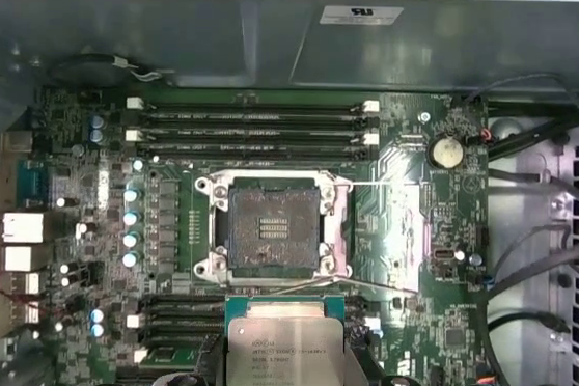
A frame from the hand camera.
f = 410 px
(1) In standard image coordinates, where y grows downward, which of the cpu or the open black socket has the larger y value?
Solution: the cpu
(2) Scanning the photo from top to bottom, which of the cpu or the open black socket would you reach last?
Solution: the cpu
